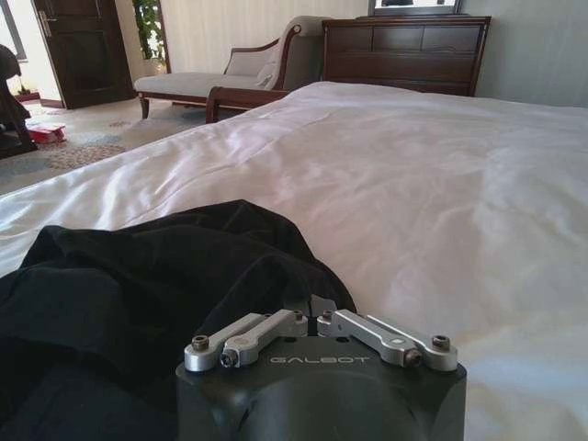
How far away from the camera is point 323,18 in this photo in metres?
2.716

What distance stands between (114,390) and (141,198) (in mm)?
364

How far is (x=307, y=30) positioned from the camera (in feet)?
8.551

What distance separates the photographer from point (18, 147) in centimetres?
277.4

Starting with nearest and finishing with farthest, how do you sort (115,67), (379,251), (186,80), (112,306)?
(112,306)
(379,251)
(186,80)
(115,67)

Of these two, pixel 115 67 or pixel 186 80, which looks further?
pixel 115 67

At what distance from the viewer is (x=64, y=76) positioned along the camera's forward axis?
398.5 cm

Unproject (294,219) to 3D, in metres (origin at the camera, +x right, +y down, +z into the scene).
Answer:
(0.007, -0.005, 0.459)

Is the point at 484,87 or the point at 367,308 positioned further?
the point at 484,87

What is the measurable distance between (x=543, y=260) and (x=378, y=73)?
2.596 meters

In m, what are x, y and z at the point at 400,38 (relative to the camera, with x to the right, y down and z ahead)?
(0.781, -1.295, 2.504)

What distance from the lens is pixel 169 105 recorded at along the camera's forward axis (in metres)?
4.260

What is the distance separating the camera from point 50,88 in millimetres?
4058

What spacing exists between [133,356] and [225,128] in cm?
75.3

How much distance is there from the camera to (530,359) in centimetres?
27.1

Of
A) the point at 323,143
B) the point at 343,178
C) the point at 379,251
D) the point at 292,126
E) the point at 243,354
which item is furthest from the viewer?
the point at 292,126

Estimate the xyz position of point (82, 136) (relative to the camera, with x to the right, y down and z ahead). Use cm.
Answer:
(-180.7, -75.7, 313.3)

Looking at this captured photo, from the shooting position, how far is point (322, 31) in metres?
2.745

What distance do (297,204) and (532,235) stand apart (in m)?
0.283

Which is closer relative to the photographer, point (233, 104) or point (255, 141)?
point (255, 141)

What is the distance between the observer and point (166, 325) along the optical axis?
249 mm

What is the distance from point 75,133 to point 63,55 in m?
1.355

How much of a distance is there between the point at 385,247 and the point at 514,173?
294mm
